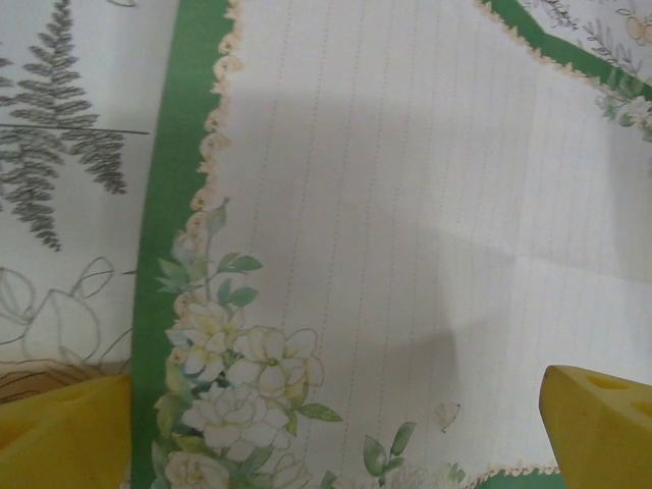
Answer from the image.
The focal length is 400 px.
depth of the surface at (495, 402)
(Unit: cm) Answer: The depth is 13.7 centimeters.
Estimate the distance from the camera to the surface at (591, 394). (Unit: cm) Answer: Close to 7.5 centimeters.
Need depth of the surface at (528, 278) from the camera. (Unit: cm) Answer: Roughly 14.4 centimeters.
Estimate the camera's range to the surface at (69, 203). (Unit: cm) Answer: Estimated at 9.3 centimeters.
